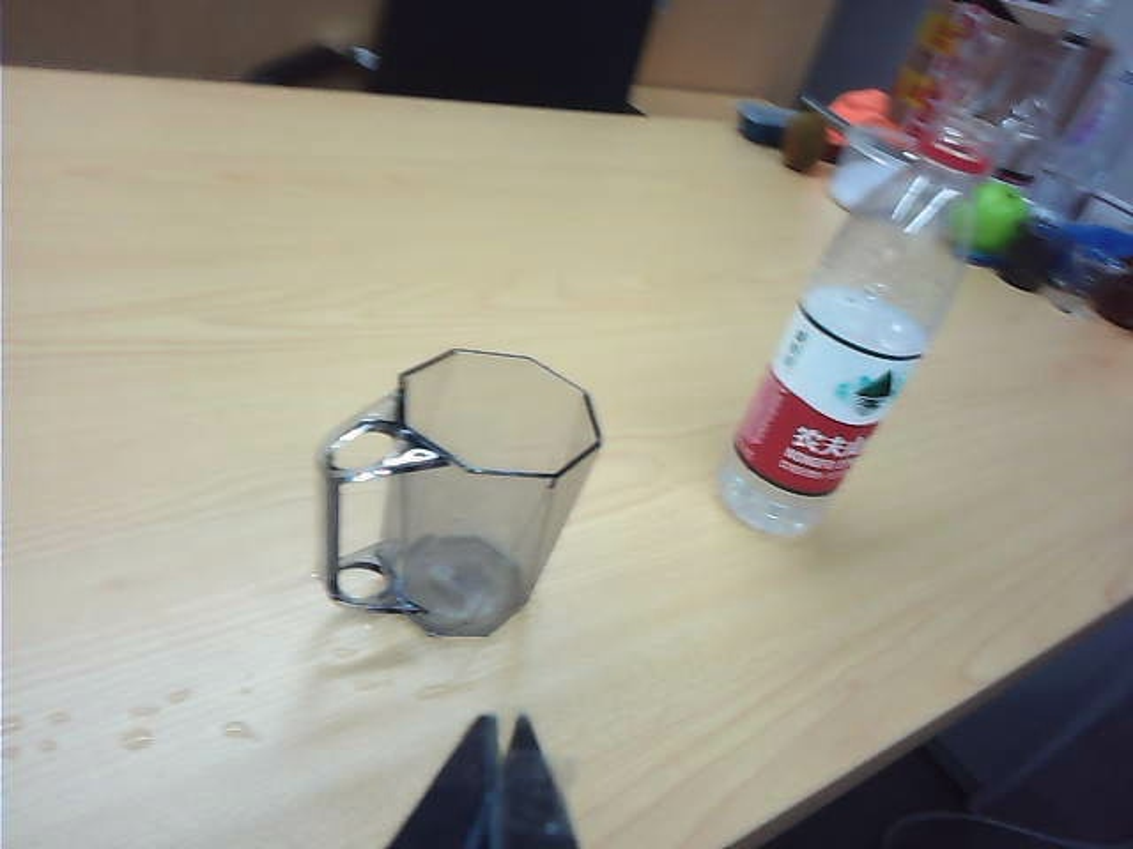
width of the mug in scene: 0.100m
